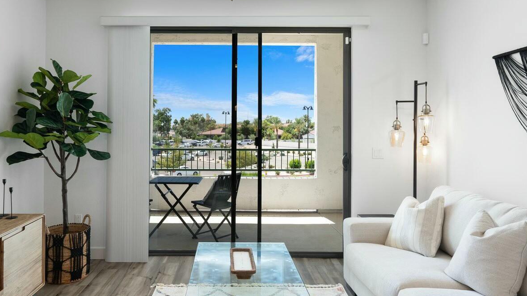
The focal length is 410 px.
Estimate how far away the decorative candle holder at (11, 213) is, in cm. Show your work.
Edge pixels: (12, 187), (9, 219)
Actual size ≈ 23.7 cm
Apparent size = sqrt((12 - 9)^2 + (219 - 187)^2) = 32 px
Depth = focal length * actual size / apparent size = 410 * 23.7 / 32 = 303.7 cm
